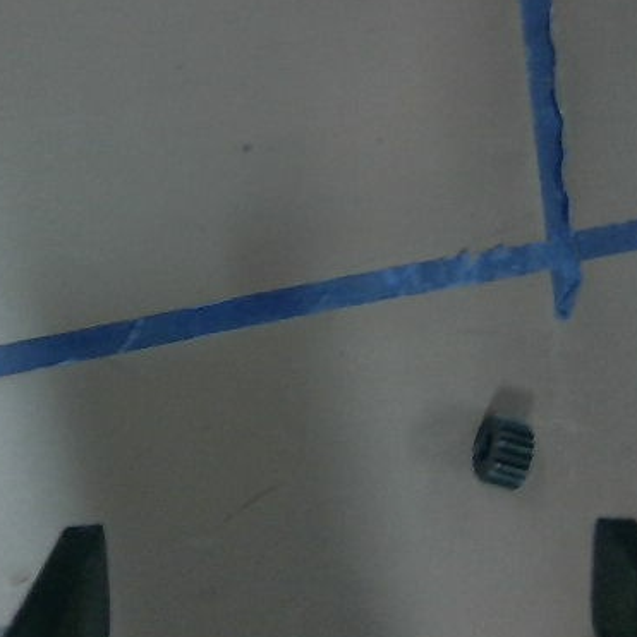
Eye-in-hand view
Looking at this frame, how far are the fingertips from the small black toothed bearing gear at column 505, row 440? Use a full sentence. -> The gap from the gripper tips to the small black toothed bearing gear at column 505, row 440 is around 11.1 cm.
